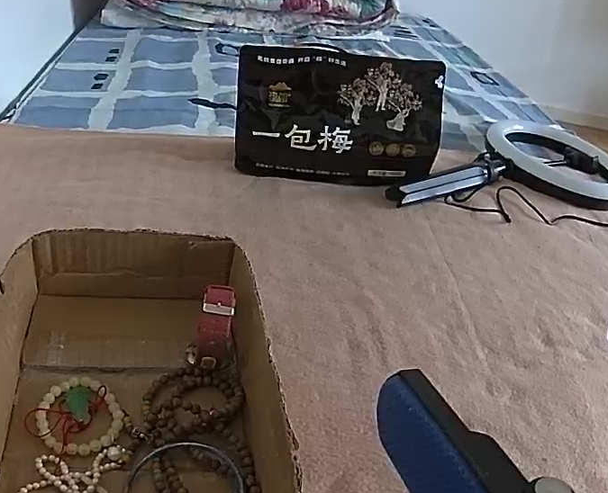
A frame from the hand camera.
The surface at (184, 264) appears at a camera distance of 419 mm.
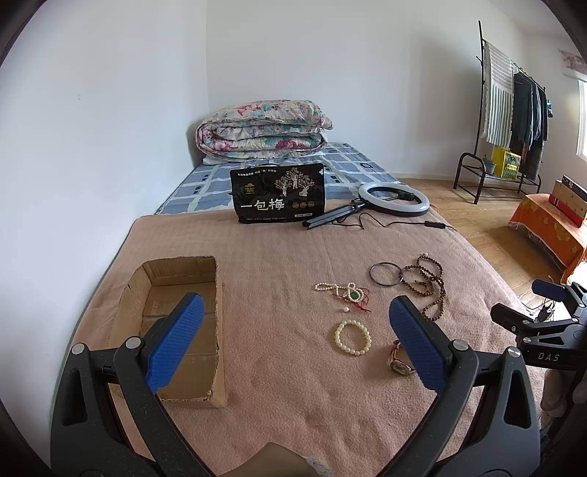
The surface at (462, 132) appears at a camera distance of 1606 mm.
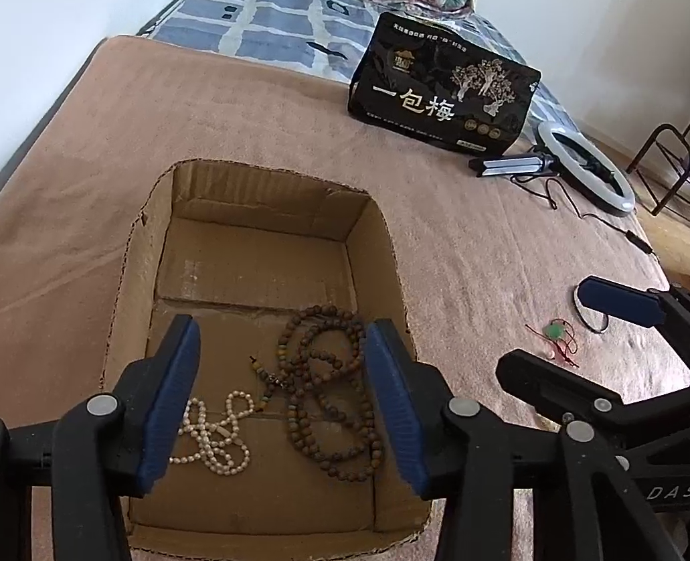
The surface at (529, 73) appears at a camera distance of 450 mm.
